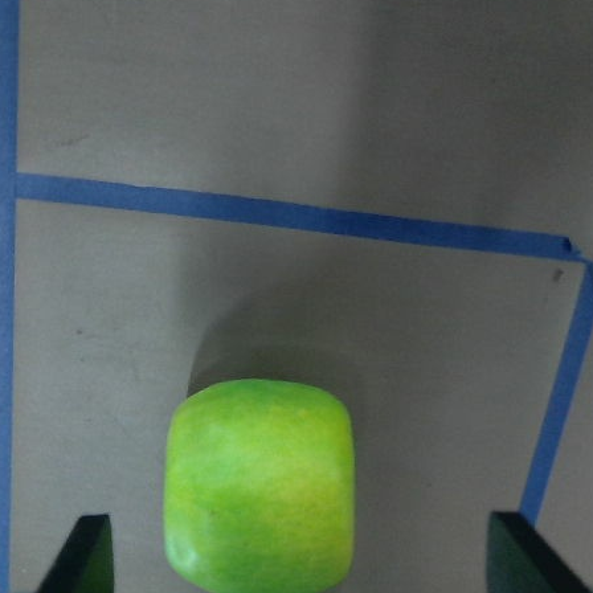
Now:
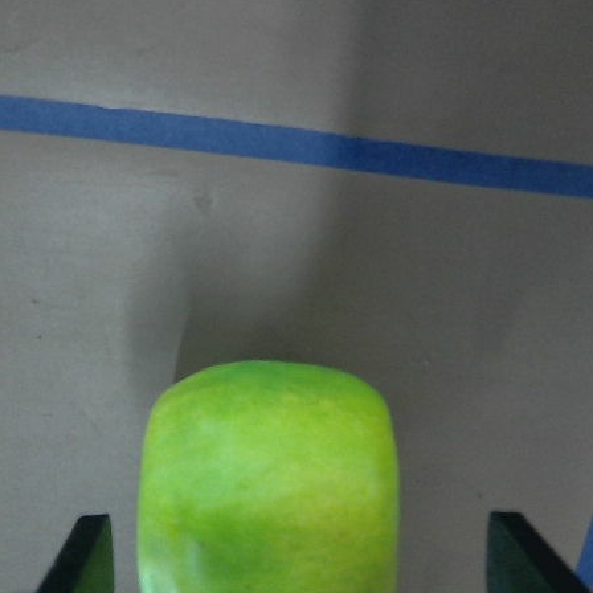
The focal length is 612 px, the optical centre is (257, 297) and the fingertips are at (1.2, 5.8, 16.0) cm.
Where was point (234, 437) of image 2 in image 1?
[234, 436]
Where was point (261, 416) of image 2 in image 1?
[254, 421]
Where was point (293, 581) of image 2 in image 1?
[277, 539]
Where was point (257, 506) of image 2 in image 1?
[251, 485]
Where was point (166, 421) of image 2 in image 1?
[184, 425]
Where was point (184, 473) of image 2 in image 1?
[198, 462]
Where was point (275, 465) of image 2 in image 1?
[264, 456]
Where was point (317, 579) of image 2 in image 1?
[293, 537]
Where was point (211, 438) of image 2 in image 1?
[217, 437]
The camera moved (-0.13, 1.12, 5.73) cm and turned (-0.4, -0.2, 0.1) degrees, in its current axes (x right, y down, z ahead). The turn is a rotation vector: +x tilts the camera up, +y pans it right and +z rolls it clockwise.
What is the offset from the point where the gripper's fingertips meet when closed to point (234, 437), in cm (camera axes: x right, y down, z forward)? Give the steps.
Same point in image 1: (234, 436)
Lens distortion: small
Without the rotation = (234, 436) rotated by (0.4, 0.2, -0.1) degrees = (236, 432)
Disparity in y = 432 - 437 = -5 px, too small to triangulate
Estimated depth ≈ 15.1 cm
Right of the camera = (x - centre x) · depth / focal length = (234 - 257) · 15.1 / 612 = -0.6 cm
Down from the camera = (y - centre y) · depth / focal length = (437 - 297) · 15.1 / 612 = 3.5 cm
From the fingertips = (right, down, depth) - fingertips = (-0.6, 3.5, 15.1) - (1.2, 5.8, 16.0) = (-1.8, -2.3, -0.9) cm
Between the fingers? no
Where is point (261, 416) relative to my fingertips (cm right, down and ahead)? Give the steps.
Same point in image 1: (254, 421)
Lens distortion: small
Without the rotation = (254, 421) rotated by (0.4, 0.2, -0.1) degrees = (256, 417)
Disparity in x = 256 - 261 = -5 px, too small to triangulate
Estimated depth ≈ 15.5 cm
Right of the camera = (x - centre x) · depth / focal length = (261 - 257) · 15.5 / 612 = 0.1 cm
Down from the camera = (y - centre y) · depth / focal length = (416 - 297) · 15.5 / 612 = 3.0 cm
From the fingertips = (right, down, depth) - fingertips = (0.1, 3.0, 15.5) - (1.2, 5.8, 16.0) = (-1.1, -2.8, -0.5) cm
Between the fingers? no
